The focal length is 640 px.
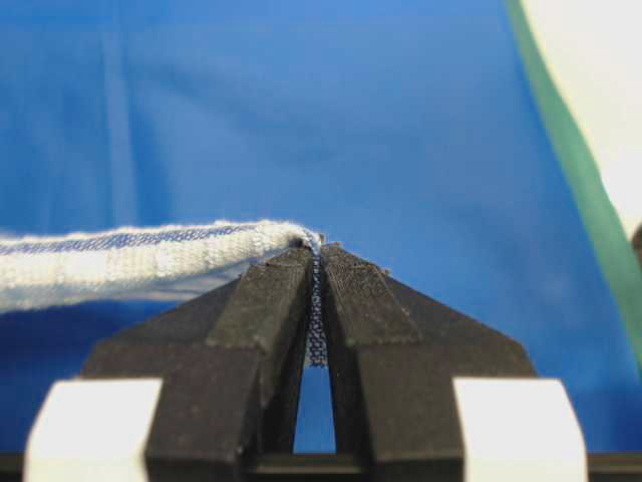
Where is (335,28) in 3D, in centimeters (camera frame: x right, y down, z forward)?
(1.5, -12.2, 37.4)

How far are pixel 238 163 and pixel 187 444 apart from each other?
26.7 centimetres

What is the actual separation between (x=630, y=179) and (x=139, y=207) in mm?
269

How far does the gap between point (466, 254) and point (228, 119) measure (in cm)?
14.4

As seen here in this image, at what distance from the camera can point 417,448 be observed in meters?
0.07

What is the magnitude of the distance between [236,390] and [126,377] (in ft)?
0.05

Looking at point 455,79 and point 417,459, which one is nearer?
point 417,459

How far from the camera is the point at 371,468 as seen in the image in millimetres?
76

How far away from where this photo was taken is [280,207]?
0.32 m

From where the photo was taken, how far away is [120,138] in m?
0.34

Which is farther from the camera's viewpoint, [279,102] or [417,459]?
[279,102]

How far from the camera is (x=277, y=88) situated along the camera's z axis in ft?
1.16

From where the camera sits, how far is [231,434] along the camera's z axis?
76 mm

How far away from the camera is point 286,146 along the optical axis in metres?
0.34

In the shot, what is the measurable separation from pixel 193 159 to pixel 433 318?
0.808 ft

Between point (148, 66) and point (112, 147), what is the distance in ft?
0.17

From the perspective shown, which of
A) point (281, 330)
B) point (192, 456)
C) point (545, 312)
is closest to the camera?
point (192, 456)

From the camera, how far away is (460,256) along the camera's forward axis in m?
0.32

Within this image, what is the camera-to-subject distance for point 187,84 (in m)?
0.35

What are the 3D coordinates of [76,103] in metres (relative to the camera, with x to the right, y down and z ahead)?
(-0.126, -0.072, 0.344)

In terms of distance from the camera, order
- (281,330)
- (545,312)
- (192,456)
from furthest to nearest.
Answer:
(545,312), (281,330), (192,456)

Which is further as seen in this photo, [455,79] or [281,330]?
[455,79]

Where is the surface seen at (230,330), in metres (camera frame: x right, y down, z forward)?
(-0.012, 0.015, 0.099)
